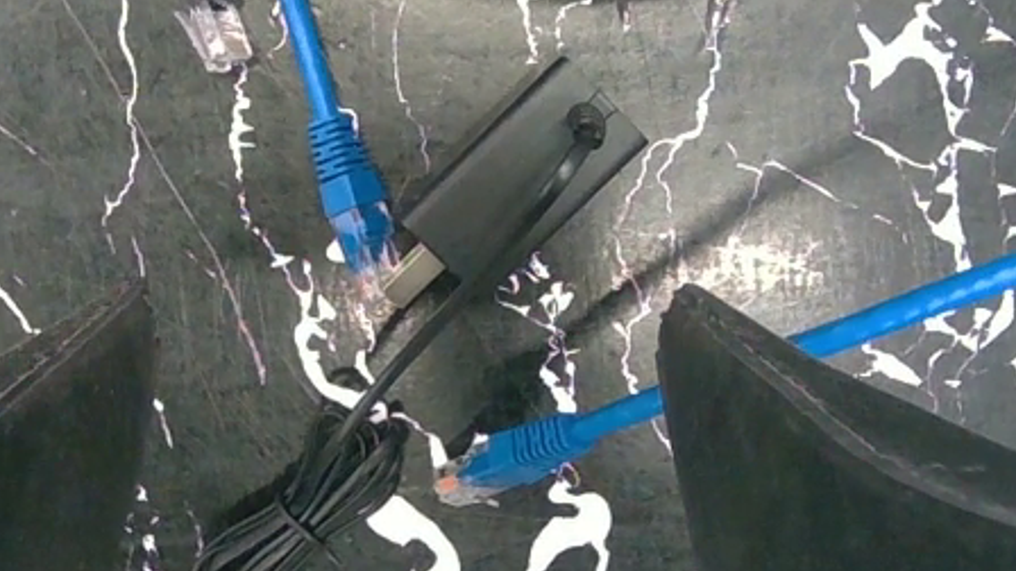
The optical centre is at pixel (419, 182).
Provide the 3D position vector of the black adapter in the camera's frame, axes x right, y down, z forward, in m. [0.010, 0.004, 0.203]
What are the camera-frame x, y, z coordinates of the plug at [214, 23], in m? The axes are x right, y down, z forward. [-0.046, -0.035, 0.220]
